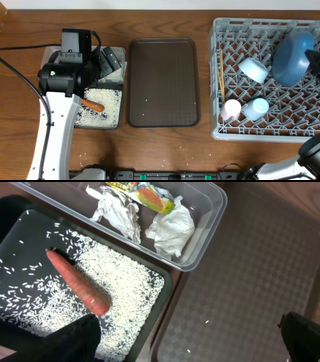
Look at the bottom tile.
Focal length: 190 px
end effector tip to the black tray at 25,228 distance (centimetres):
33.0
the yellow-green wrapper at 131,185 L-R distance from jaws (centimetres; use signs: + is right):
-9.4
the orange carrot at 78,288 sideways correction (centimetres; use signs: + is right):
-16.8
the rice grains at 120,288 axial distance ahead of gripper (centimetres):
19.6
approach-axis distance from the jaw tips to the orange carrot at 78,288 (centimetres):
16.8
the rice grains at 120,288 lateral side vs the fingertips:
left
Up/down (gripper camera) from the tool axis to the yellow-green wrapper at 131,185:
up
